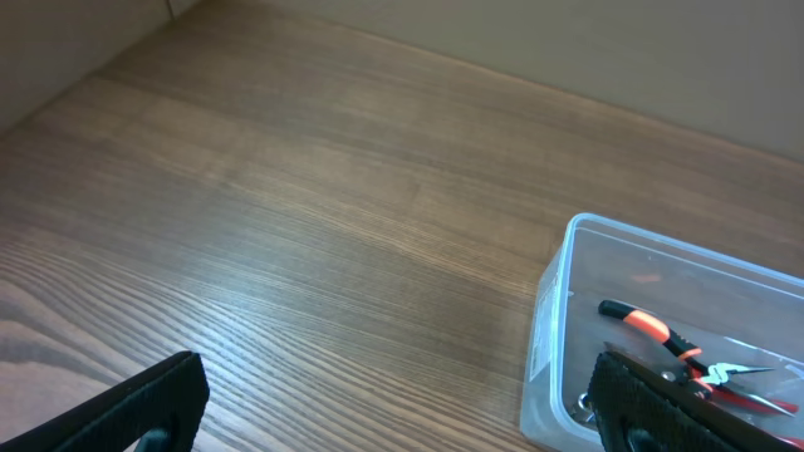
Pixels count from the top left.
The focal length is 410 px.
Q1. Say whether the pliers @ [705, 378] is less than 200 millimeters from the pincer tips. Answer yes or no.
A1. No

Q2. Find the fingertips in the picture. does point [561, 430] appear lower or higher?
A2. Lower

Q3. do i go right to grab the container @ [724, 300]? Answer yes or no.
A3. Yes

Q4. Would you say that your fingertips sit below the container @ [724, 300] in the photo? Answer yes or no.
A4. Yes

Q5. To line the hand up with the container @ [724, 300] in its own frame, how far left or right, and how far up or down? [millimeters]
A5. Right: 301 millimeters, then down: 155 millimeters

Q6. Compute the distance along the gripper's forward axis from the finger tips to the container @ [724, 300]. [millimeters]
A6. About 239 millimeters

